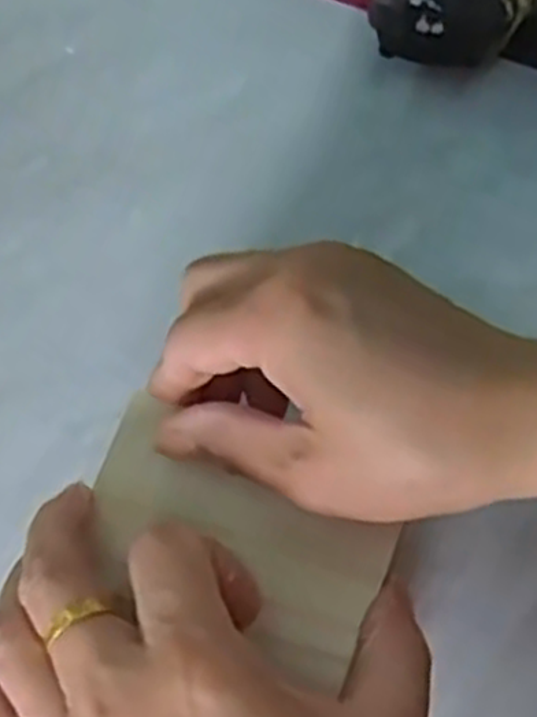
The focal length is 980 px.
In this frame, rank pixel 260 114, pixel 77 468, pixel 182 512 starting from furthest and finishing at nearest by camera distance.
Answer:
pixel 260 114
pixel 77 468
pixel 182 512

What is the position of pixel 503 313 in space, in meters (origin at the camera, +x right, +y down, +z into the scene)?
(0.099, -0.019, 0.408)

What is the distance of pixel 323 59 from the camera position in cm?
44.5

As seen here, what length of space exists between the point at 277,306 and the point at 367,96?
0.197 meters

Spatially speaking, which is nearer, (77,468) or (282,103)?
(77,468)

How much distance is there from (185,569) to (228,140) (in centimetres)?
22.4

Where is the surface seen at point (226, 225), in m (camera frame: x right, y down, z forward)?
(-0.018, -0.058, 0.429)

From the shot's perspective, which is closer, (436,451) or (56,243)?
(436,451)

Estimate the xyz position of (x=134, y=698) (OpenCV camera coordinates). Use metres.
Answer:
(-0.034, 0.088, 0.258)

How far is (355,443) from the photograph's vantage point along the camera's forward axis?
0.902ft

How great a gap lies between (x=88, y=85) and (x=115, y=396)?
15.2 centimetres

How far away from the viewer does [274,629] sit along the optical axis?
1.006ft

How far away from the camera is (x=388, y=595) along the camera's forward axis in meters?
0.305

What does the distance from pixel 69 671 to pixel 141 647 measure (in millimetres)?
23

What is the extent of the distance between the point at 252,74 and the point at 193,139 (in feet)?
0.133

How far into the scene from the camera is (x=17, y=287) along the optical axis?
0.421 metres

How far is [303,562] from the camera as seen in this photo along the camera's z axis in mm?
314

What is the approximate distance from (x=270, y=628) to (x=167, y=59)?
0.881ft

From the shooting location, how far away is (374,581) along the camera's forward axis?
31.3 centimetres

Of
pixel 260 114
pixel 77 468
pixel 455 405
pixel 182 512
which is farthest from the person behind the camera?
pixel 260 114

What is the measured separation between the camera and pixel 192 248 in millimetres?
428

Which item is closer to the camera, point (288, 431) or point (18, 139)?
point (288, 431)

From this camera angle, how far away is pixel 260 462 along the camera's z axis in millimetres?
297
